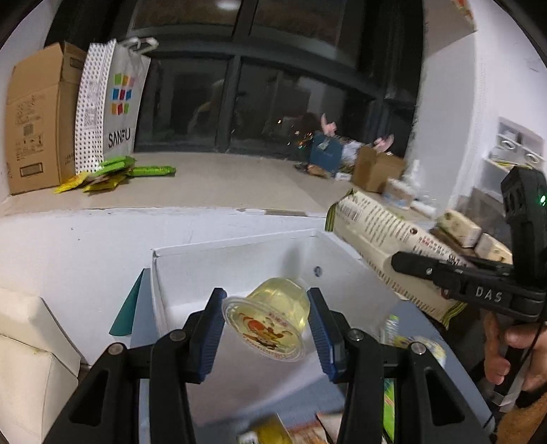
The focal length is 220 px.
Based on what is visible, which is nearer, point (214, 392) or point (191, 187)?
point (214, 392)

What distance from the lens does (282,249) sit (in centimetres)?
37.6

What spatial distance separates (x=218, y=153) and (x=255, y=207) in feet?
1.77

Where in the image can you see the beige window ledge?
[236, 179]

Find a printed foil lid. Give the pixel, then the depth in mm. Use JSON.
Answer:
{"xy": [269, 319], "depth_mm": 105}

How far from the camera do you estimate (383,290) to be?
0.28m

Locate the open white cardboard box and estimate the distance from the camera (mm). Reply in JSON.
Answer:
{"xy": [236, 256], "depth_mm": 332}

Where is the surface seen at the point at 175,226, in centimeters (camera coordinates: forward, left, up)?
(36.9, 17.8, -0.6)

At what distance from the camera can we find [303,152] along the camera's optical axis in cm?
97.8

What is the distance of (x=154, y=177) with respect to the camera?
47.3cm

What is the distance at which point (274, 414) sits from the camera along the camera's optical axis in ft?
0.62

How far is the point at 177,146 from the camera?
31.43 inches

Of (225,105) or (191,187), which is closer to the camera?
(191,187)

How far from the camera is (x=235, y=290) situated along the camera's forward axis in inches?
14.35

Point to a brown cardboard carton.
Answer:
(37,119)

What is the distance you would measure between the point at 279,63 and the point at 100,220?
33.13 inches

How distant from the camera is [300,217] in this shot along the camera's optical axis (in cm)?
44.4

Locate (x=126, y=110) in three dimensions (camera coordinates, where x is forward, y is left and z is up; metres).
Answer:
(0.552, 0.500, 0.399)

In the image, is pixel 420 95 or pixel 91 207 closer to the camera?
pixel 91 207

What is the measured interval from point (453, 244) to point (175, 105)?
3.713ft

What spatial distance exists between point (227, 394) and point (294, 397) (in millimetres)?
88
